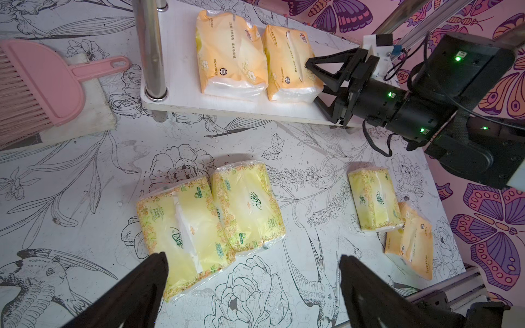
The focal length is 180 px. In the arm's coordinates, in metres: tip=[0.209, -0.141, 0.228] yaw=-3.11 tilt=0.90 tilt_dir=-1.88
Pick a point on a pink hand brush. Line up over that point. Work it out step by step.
Pink hand brush: at (42, 85)
Spot straight below the gripper: (203, 247)
Error right in the image ≈ -0.232 m
Error up in the image ≈ 0.197 m
Image right, in the arm's axes = (cos(yaw), sin(yaw)) = (cos(-3.11), sin(-3.11)) = (-1.000, -0.032)
Image up, in the arm's axes = (-sin(yaw), cos(yaw)) = (0.032, -1.000)
Move = error right * image right + error up * image up = -0.232 * (-1.000, -0.032) + 0.197 * (0.032, -1.000) = (0.238, -0.190) m
New position = tip + move = (0.209, -0.141) + (0.238, -0.190) = (0.447, -0.331) m
Distance to move = sqrt(0.238^2 + (-0.190)^2) = 0.305 m
Lined up before the move (within 0.02 m)? 0.305 >= 0.02, so no
